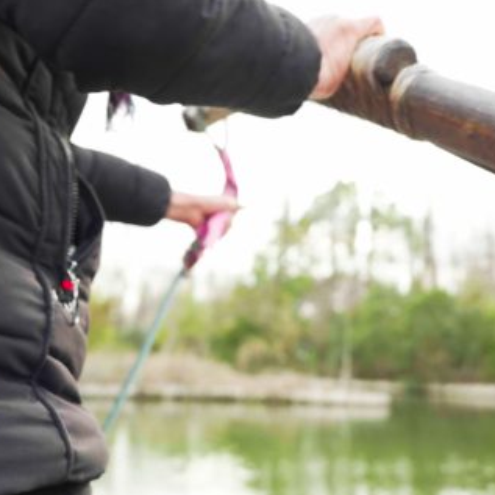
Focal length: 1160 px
depth from camera for the jacket sleeve located at column 124, row 188
A: 3.48 m
B: 1.14 m
C: 2.00 m
=> C
What is the depth value of the spot at column 261, row 21?
A: 0.85 m
B: 2.12 m
C: 3.34 m
D: 1.34 m
=> D
What depth would a depth sensor at the camera report for the jacket zipper?
A: 1.97 m
B: 2.80 m
C: 1.38 m
D: 0.97 m
=> C
